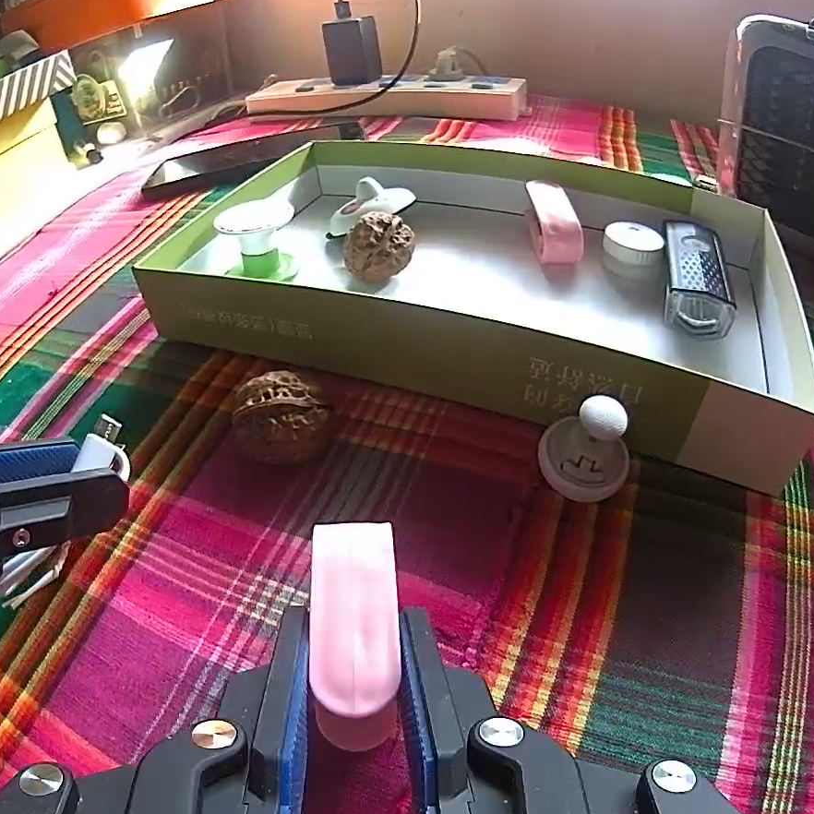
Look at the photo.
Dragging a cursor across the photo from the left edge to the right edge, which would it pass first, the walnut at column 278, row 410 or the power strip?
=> The walnut.
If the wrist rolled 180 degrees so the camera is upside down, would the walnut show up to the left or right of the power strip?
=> Right.
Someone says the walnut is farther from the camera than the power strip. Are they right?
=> No.
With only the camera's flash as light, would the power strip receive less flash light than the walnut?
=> Yes.
